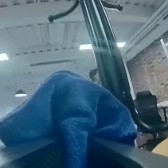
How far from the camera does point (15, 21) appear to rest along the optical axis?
1748mm

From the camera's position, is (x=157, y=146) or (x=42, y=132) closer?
(x=42, y=132)

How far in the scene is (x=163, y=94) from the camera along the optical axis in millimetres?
2988

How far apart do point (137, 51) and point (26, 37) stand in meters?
3.338

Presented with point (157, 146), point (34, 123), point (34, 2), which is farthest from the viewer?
point (34, 2)

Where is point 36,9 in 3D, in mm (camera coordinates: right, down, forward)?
(-838, -1327, 1811)

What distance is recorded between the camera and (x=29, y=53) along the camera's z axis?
3.606 m

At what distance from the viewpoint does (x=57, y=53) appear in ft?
12.413

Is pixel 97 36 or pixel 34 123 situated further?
pixel 97 36

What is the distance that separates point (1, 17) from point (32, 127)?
7.883 feet

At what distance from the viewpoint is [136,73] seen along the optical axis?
397.6 centimetres

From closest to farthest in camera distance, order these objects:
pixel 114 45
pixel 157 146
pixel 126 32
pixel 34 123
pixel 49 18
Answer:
pixel 34 123, pixel 114 45, pixel 49 18, pixel 157 146, pixel 126 32

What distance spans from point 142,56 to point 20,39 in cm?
358.0

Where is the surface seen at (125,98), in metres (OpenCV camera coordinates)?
(0.073, 0.025, 0.207)

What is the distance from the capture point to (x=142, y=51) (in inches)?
136.61

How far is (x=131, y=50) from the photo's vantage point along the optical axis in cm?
392.7

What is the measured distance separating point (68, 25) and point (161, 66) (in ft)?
8.622

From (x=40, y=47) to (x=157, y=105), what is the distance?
3555 millimetres

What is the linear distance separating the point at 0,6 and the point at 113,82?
251.0 centimetres

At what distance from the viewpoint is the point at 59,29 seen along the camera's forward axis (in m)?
2.762

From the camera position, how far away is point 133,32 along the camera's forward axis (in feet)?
11.265

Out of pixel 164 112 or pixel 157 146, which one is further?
pixel 164 112

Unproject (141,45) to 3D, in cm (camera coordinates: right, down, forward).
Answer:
(178.4, -118.9, 344.0)
